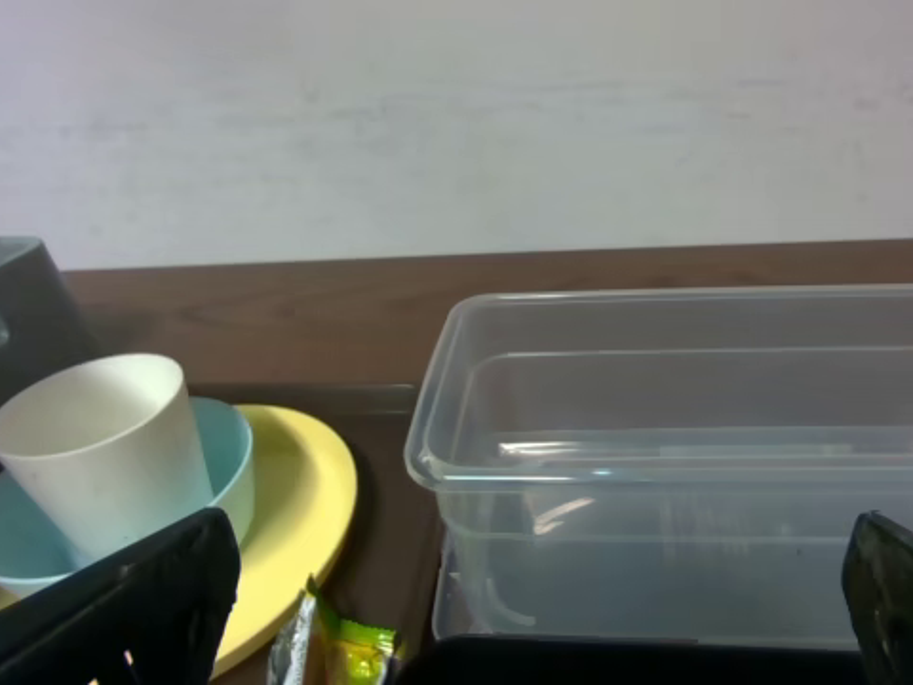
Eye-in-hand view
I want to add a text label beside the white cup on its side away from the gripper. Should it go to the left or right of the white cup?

Left

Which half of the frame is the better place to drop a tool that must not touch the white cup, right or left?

Right

